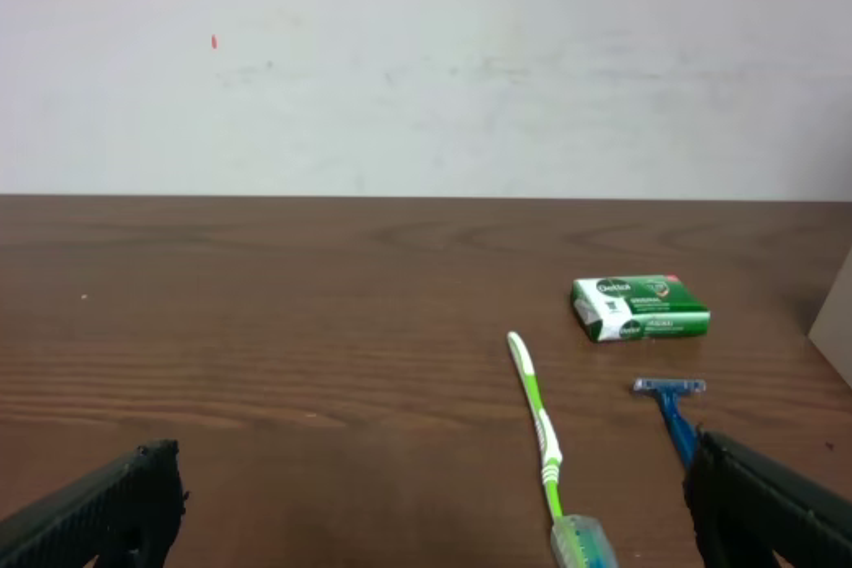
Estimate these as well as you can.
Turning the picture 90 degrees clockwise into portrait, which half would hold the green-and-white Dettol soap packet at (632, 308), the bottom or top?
Bottom
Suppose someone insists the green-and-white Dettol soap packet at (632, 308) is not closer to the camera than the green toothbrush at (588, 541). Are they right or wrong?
Right
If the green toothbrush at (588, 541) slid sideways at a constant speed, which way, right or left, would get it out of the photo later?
Left
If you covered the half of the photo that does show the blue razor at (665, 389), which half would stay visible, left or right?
Left
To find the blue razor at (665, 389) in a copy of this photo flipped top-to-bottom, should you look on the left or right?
Right
